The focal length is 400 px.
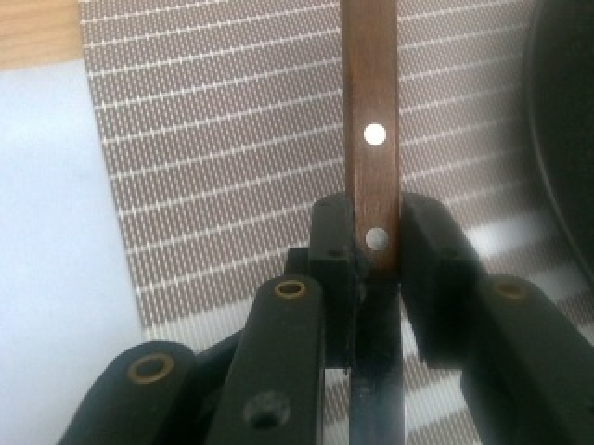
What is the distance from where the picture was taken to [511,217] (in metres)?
0.143

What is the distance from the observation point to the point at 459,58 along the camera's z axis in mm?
155

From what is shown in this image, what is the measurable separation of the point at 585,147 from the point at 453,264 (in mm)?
100

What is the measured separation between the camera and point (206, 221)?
137 mm

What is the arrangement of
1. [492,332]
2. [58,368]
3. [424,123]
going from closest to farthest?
[492,332] < [58,368] < [424,123]

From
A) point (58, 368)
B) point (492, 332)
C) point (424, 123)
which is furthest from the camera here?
point (424, 123)

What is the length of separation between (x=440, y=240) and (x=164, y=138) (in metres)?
0.104

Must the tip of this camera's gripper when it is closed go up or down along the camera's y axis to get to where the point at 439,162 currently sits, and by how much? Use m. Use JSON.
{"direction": "up", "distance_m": 0.030}

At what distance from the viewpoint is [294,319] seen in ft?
0.217

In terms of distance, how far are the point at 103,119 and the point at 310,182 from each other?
0.074 m

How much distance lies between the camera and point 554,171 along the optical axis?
123mm

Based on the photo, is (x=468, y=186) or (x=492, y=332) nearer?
(x=492, y=332)

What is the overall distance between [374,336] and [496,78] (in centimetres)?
12.3

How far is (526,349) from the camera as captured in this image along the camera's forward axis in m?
0.056

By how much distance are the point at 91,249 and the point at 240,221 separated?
0.047m

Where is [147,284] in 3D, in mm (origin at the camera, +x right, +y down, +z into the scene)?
(-47, 20, 132)

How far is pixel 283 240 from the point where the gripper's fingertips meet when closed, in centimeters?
3.5

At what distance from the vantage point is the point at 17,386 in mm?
125

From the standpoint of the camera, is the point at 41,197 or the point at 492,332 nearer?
the point at 492,332

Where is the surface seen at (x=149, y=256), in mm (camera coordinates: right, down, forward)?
(-47, 11, 134)

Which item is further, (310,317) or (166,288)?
(166,288)

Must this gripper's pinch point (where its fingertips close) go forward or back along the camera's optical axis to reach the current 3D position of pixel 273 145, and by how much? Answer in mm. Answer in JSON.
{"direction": "forward", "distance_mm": 32}

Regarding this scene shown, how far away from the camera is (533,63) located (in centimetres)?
13.0

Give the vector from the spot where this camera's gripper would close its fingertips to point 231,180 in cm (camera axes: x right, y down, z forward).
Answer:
(-4.2, -2.2, 2.9)

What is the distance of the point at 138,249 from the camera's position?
0.135 m

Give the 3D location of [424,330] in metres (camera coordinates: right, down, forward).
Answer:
(0.025, 0.022, 0.078)

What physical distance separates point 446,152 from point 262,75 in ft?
0.243
